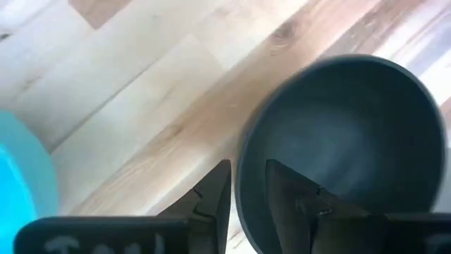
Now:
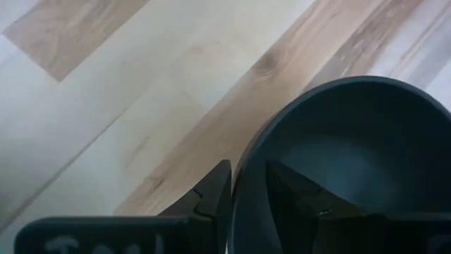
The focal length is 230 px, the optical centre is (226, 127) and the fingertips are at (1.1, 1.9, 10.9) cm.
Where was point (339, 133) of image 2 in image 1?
[340, 103]
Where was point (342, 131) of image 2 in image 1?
[342, 102]
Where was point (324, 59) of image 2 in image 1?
[337, 35]
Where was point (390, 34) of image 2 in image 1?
[402, 17]
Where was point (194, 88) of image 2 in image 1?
[216, 49]
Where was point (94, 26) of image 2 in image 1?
out of view
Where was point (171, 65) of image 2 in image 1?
[197, 25]
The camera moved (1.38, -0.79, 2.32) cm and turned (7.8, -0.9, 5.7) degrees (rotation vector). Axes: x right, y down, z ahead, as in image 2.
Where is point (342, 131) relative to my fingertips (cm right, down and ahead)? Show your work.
In image 1: (342, 102)
Lens distortion: small, but the parallax is too slight for a reliable depth
Depth by eye ≈ 15.0 cm
Right of the camera = (x - centre x) · depth / focal length = (342 - 226) · 15.0 / 230 = 7.6 cm
Down from the camera = (y - centre y) · depth / focal length = (131 - 127) · 15.0 / 230 = 0.3 cm
From the fingertips = (right, down, depth) - fingertips = (7.6, 0.3, 15.0) - (1.1, 1.9, 10.9) = (6.5, -1.6, 4.1) cm
Would the fingertips close on that exact spot? no
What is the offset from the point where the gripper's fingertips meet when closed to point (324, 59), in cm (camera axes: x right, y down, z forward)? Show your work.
In image 1: (337, 35)
Lens distortion: small
Without the rotation = (337, 35) rotated by (-7.8, 0.9, -5.7) degrees = (328, 59)
Disparity in x = 328 - 324 = 4 px, too small to triangulate
Depth by eye ≈ 19.5 cm
Right of the camera = (x - centre x) · depth / focal length = (324 - 226) · 19.5 / 230 = 8.3 cm
Down from the camera = (y - centre y) · depth / focal length = (59 - 127) · 19.5 / 230 = -5.8 cm
From the fingertips = (right, down, depth) - fingertips = (8.3, -5.8, 19.5) - (1.1, 1.9, 10.9) = (7.2, -7.7, 8.6) cm
Would the fingertips close on that exact spot? no
